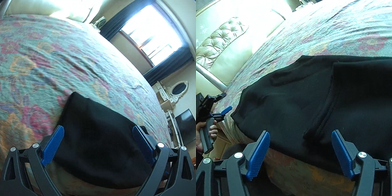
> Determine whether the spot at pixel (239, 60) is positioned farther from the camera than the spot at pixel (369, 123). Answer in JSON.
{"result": true}
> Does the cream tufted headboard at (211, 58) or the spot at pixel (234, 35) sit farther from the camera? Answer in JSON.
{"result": "spot at pixel (234, 35)"}
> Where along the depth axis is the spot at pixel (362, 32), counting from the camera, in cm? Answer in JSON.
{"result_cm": 26.8}
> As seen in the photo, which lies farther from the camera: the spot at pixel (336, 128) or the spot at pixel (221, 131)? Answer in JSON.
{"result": "spot at pixel (221, 131)"}
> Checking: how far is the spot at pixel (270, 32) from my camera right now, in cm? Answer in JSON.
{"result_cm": 130.2}
